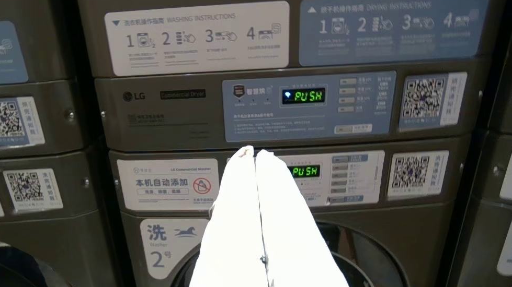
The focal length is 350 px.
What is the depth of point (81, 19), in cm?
60.5
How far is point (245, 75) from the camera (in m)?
0.557
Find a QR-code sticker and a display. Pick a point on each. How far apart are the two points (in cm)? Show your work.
QR-code sticker: at (31, 183), depth: about 66.3 cm
Display: at (293, 95), depth: about 56.9 cm
Offset across the image: about 50.8 cm
Depth offset = 66.3 - 56.9 = 9.4 cm
Distance = sqrt(offset across the image^2 + depth offset^2) = sqrt(50.8^2 + 9.4^2) = 51.7 cm
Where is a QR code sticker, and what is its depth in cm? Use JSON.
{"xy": [0, 111], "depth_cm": 60.5}
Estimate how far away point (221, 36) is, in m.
0.535
